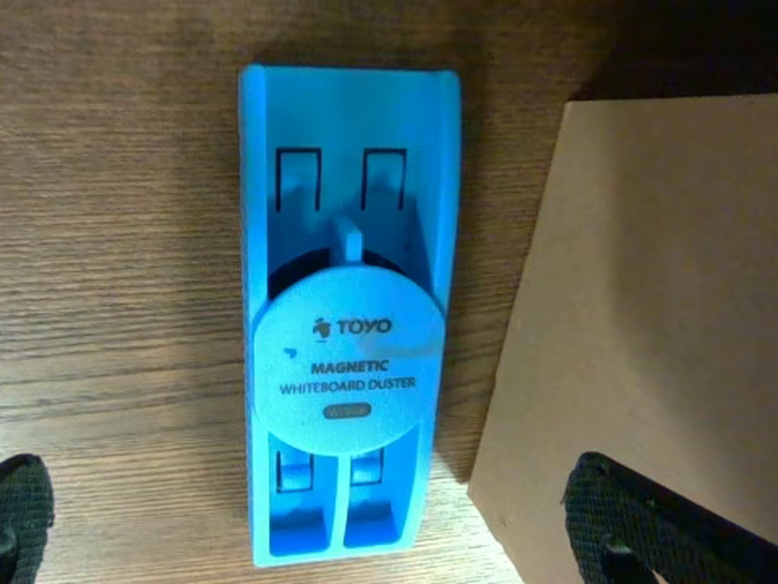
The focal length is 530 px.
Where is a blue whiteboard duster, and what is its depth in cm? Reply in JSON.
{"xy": [350, 130], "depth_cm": 13.2}
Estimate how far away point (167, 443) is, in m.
0.169
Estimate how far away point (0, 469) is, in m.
0.084
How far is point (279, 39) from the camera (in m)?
0.137
